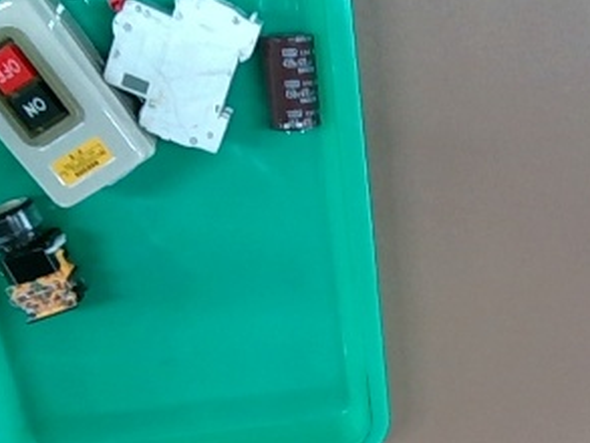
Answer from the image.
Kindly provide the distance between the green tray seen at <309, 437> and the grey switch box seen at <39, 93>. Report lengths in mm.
270
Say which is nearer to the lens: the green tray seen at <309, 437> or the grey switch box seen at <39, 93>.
grey switch box
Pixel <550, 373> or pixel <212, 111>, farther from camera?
pixel <550, 373>
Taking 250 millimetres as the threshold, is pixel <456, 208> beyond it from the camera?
yes
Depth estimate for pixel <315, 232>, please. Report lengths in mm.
499
